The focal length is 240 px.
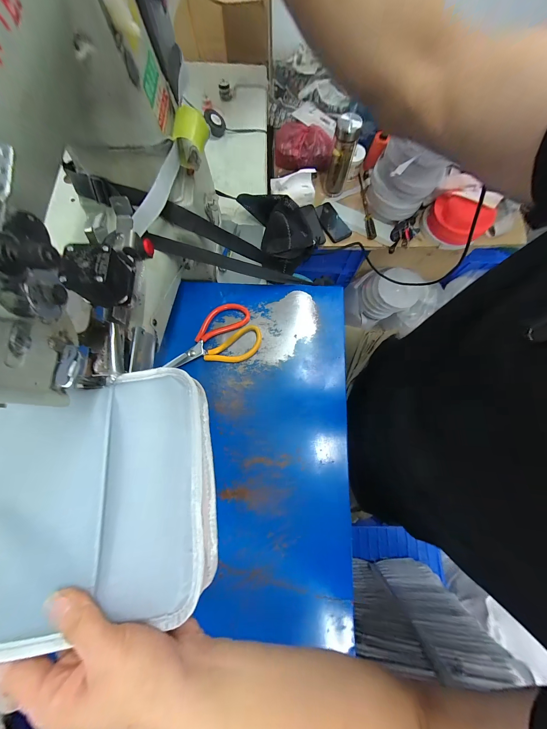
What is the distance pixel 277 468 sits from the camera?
15.52 inches

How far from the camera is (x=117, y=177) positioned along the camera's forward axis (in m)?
0.306

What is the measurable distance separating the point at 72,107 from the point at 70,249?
154 millimetres

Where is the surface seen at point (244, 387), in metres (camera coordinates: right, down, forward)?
(-0.050, 0.040, 0.414)

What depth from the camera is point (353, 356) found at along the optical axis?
0.565 metres

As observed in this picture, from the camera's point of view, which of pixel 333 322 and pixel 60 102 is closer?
pixel 60 102

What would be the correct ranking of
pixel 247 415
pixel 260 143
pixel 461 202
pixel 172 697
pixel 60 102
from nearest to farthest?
pixel 172 697 < pixel 60 102 < pixel 247 415 < pixel 260 143 < pixel 461 202

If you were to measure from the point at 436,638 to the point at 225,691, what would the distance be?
0.531m

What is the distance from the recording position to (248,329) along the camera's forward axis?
430mm

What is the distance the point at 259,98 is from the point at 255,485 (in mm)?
993

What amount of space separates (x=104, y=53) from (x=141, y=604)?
0.468 meters

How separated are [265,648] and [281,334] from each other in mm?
383

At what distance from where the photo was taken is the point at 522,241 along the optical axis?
32.77 inches

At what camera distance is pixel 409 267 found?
1.014 meters

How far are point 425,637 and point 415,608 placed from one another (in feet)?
0.289

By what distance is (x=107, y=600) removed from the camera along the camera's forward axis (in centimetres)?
19.4

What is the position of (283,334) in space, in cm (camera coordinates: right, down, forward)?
(1.9, -5.5, 43.4)

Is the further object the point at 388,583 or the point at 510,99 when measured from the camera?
the point at 388,583

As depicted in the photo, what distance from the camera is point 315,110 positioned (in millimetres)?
879

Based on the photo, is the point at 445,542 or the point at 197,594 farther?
the point at 445,542

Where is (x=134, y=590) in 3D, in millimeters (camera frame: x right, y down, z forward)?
(-116, 190, 200)

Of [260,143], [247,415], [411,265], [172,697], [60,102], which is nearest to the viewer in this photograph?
[172,697]

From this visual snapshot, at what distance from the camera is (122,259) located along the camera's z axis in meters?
0.236
